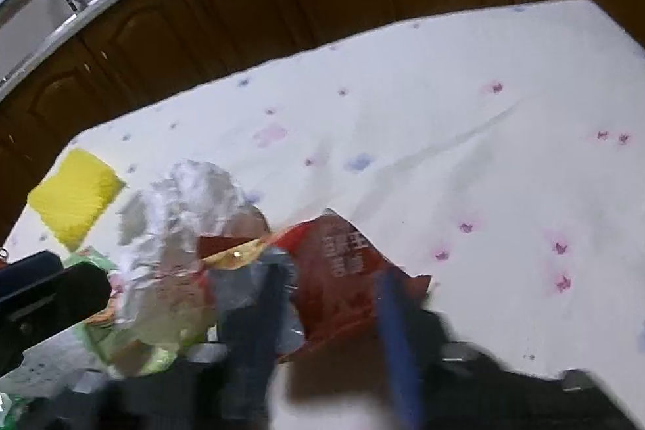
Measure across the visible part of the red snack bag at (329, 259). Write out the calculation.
Actual span ≈ 4.5 cm
Opposite edges: (316, 217), (353, 335)
Span in pixels = √((353 - 316)² + (335 - 217)²) = 124 px
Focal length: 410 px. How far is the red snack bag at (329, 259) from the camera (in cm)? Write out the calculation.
Distance = focal length × actual span / span in pixels = 410 × 4.5 / 124 = 14.9 cm
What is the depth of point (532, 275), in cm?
15.5
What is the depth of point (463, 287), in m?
0.165
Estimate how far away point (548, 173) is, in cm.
18.4
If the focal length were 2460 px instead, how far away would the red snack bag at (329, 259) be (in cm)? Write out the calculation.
Distance = focal length × actual span / span in pixels = 2460 × 4.5 / 124 = 89.3 cm
